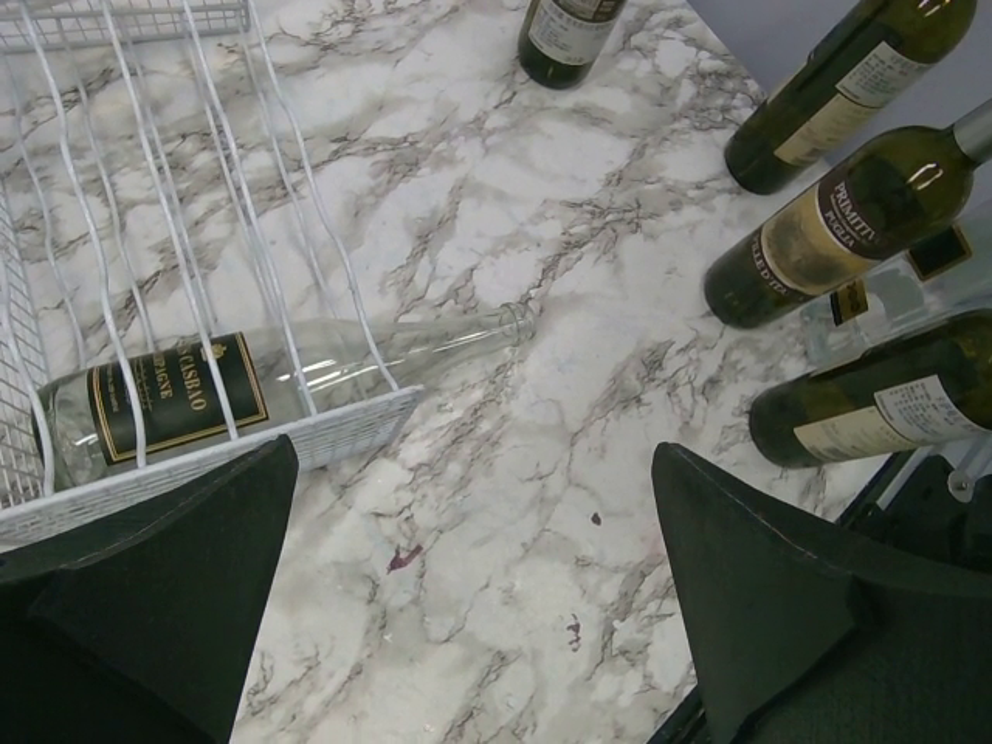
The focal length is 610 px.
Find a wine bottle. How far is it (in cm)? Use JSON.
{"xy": [887, 42], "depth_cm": 43.4}
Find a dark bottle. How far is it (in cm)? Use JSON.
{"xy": [566, 31], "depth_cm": 50.3}
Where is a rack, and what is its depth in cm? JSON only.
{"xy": [67, 185], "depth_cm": 42.5}
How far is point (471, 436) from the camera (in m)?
0.452
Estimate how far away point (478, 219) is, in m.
0.506
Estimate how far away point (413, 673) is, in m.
0.396
